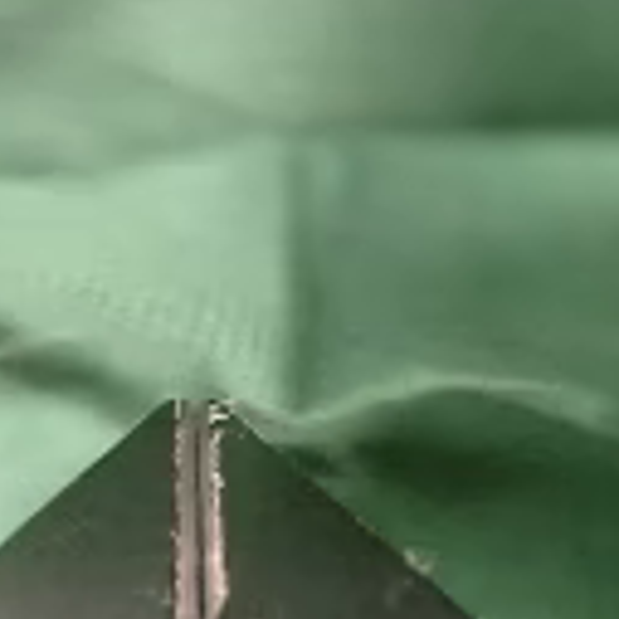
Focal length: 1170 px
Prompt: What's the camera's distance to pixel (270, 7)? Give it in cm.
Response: about 16.4 centimetres

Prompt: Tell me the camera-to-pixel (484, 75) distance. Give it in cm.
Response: about 16.0 centimetres

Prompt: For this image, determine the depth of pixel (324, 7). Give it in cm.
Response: about 16.2 centimetres

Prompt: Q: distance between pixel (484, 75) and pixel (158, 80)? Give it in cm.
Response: about 4.7 centimetres

